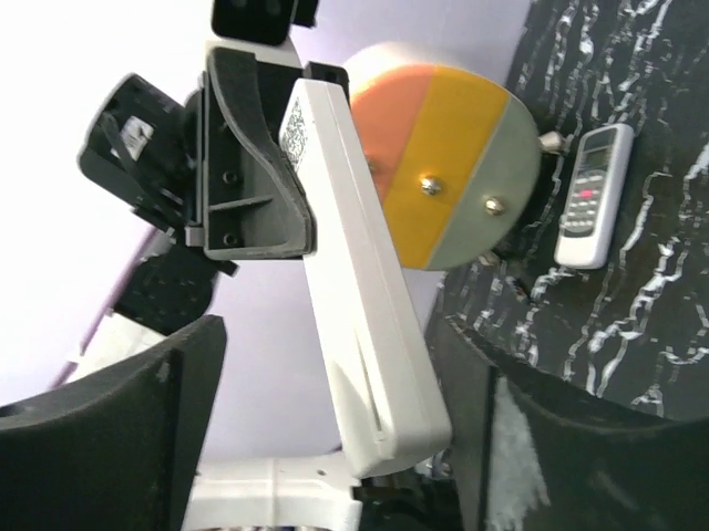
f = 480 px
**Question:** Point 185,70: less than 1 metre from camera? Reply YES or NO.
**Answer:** YES

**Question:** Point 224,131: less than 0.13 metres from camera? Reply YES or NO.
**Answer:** NO

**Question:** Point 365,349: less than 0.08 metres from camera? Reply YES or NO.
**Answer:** NO

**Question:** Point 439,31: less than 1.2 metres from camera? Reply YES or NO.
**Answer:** YES

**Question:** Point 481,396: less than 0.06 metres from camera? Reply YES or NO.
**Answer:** NO

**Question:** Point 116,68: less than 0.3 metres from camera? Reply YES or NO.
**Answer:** NO

